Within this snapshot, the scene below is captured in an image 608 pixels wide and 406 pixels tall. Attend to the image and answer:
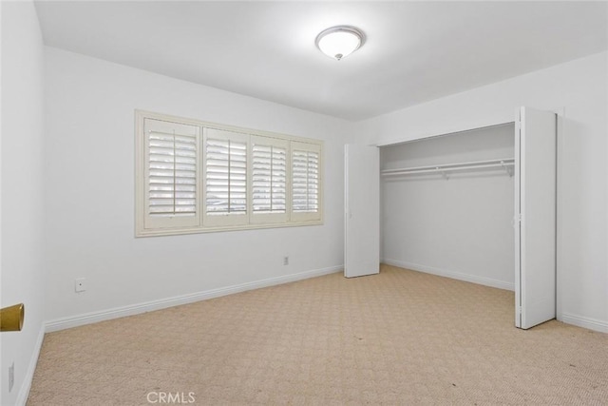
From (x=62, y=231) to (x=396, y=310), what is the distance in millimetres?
3283

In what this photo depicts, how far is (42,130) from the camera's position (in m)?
2.67

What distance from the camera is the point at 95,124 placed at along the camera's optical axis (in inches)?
120

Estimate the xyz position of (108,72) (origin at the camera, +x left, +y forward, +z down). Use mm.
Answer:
(1881, 3115, -1254)

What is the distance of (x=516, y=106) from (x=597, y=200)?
3.99 ft

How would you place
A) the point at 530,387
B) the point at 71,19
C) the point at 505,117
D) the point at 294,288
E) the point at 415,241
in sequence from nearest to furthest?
1. the point at 530,387
2. the point at 71,19
3. the point at 505,117
4. the point at 294,288
5. the point at 415,241

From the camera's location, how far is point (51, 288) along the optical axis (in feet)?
9.33

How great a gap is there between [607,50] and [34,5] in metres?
4.60

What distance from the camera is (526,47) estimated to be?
2807mm

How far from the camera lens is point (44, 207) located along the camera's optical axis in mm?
2766

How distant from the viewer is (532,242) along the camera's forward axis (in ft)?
9.59

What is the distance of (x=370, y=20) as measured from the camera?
2379mm

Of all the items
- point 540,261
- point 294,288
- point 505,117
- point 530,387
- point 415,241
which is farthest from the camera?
point 415,241

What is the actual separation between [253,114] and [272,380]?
3.14 m

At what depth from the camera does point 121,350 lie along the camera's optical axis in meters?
2.49

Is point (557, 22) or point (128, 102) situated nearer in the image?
point (557, 22)

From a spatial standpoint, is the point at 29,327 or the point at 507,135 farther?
the point at 507,135

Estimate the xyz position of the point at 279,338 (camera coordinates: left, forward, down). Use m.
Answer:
(0.20, 2.70, 1.14)

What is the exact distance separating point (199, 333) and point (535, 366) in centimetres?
259

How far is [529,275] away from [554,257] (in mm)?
478

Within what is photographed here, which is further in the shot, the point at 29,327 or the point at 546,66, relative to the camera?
the point at 546,66

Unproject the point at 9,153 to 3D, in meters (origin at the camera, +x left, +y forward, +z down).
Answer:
(1.47, 1.61, -0.25)

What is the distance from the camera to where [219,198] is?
3.88 meters
